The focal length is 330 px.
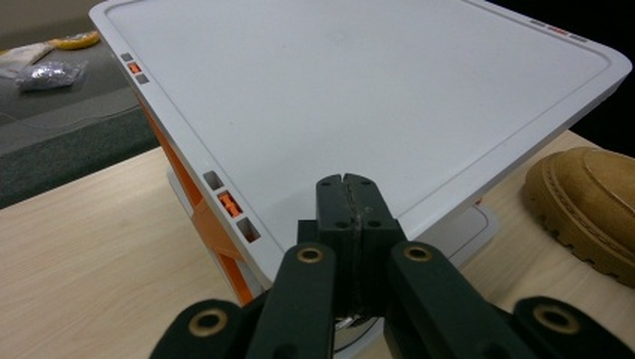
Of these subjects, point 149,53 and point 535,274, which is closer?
point 149,53

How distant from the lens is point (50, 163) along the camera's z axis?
1.191 meters

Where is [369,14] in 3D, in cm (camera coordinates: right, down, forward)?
(3.7, -11.5, 22.4)

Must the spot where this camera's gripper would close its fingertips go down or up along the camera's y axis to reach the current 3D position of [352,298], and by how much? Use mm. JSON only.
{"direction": "down", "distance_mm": 23}

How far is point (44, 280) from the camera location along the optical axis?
10.59 inches

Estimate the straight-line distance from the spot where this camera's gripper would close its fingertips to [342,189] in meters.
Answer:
0.019

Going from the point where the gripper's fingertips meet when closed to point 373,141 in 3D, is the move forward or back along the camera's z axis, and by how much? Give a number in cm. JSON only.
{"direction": "forward", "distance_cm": 2.9}

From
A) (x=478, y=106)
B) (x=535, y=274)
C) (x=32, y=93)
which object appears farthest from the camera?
(x=32, y=93)

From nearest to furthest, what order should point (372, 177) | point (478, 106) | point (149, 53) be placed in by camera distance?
point (372, 177) → point (478, 106) → point (149, 53)

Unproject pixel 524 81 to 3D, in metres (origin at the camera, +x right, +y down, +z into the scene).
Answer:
(0.112, -0.052, 0.173)

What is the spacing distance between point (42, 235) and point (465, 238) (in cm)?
38.7

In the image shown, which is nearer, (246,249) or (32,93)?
(246,249)

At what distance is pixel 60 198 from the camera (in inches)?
12.77

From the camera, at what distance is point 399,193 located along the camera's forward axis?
10.7 cm

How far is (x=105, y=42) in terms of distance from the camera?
0.629ft

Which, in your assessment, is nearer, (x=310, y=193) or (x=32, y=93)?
(x=310, y=193)

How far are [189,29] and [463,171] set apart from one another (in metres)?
0.184

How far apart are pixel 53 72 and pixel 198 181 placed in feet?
6.375

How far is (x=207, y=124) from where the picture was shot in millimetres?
146

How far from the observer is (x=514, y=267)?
11.40 inches

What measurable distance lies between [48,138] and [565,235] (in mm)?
1639

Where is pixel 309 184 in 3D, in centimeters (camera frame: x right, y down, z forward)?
(-0.2, 0.2, 10.7)

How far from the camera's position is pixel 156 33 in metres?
0.201

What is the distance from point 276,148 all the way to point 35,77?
1.958 meters

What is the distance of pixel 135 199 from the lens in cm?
32.6

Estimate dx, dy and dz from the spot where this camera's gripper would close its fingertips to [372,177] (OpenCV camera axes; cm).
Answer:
(0.9, -0.7, 0.1)

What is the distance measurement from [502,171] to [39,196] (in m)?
0.405
